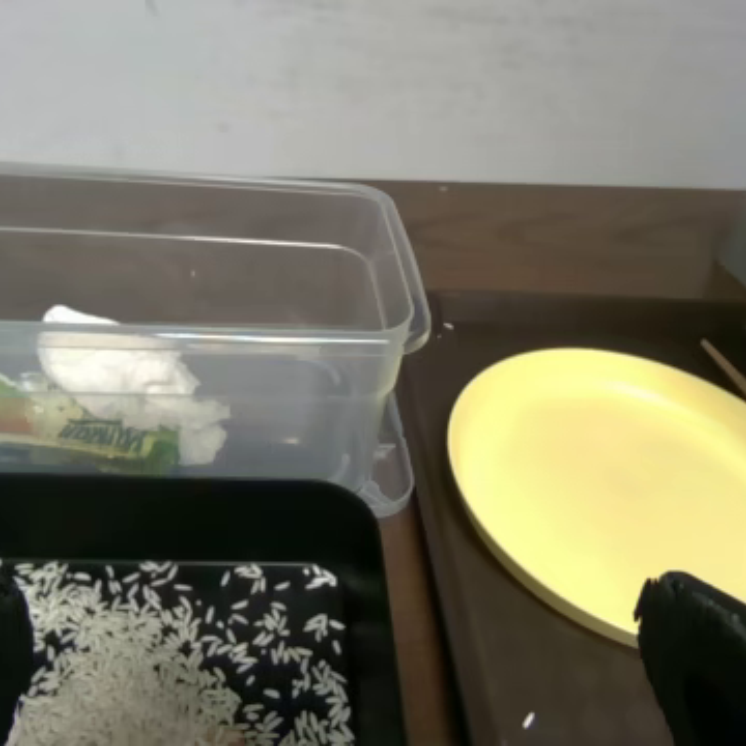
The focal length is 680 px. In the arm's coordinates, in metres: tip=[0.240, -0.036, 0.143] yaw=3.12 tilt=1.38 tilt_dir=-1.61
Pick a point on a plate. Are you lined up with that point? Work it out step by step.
Plate: at (633, 479)
Going straight down, the gripper lands: below the image
Error right in the image ≈ 0.163 m
Error up in the image ≈ 0.175 m
Image right, in the arm's axes = (cos(yaw), sin(yaw)) = (cos(3.12), sin(3.12)) = (-1.000, 0.022)
Image up, in the arm's axes = (-sin(yaw), cos(yaw)) = (-0.022, -1.000)
Move = error right · image right + error up · image up = 0.163 · (-1.000, 0.022) + 0.175 · (-0.022, -1.000) = (-0.167, -0.171) m
Target = tip + move = (0.240, -0.036) + (-0.167, -0.171) = (0.073, -0.207) m
Distance to move = √((-0.167)² + (-0.171)²) = 0.239 m
Lined up (within 0.02 m)? 0.239 ≥ 0.02, so no
